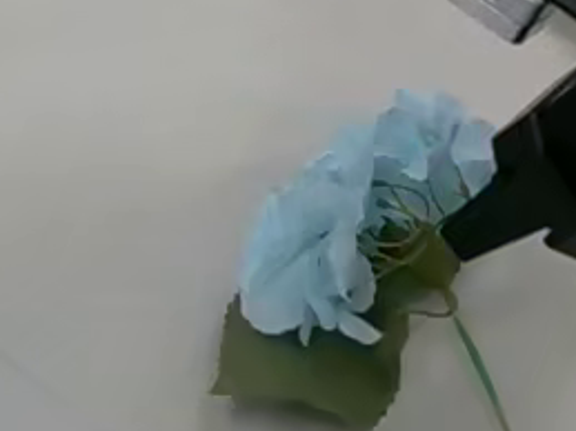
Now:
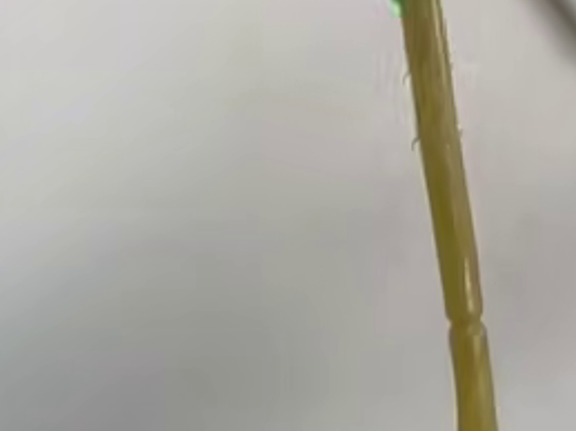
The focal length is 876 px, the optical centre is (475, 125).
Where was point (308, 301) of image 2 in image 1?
out of view
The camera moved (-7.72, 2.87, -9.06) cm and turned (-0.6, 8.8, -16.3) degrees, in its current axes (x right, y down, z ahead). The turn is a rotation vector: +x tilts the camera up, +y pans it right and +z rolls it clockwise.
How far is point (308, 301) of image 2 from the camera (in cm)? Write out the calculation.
Same point in image 1: out of view, so can't triangulate
Depth by eye: about 44.3 cm
